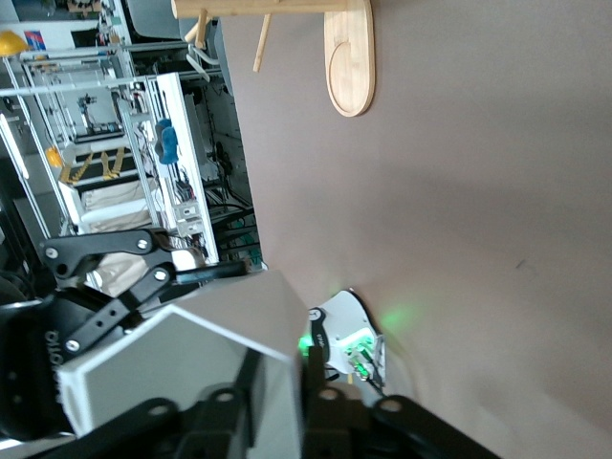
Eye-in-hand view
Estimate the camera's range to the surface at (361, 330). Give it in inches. 34.6 in
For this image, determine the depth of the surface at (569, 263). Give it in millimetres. 427 mm
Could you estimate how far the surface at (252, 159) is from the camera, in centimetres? 131.5 cm
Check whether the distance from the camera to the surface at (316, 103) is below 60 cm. no
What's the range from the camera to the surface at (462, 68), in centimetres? 47.7 cm
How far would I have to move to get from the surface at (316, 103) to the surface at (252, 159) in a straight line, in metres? 0.538 m
